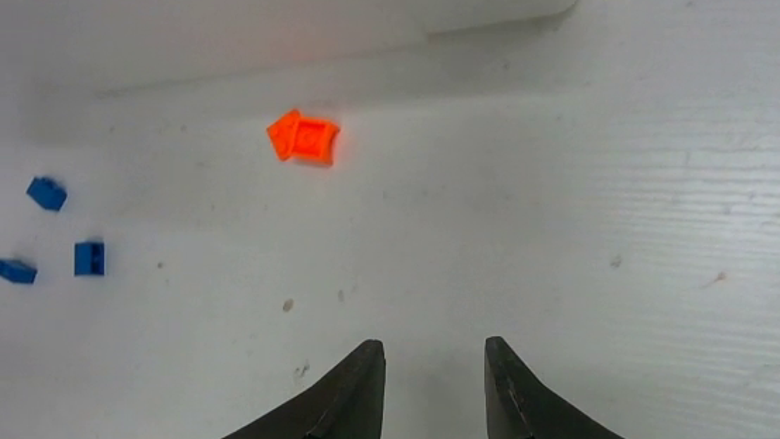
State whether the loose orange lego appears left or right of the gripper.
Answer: Left
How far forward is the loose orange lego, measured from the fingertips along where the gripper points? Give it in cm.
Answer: Approx. 10.5 centimetres
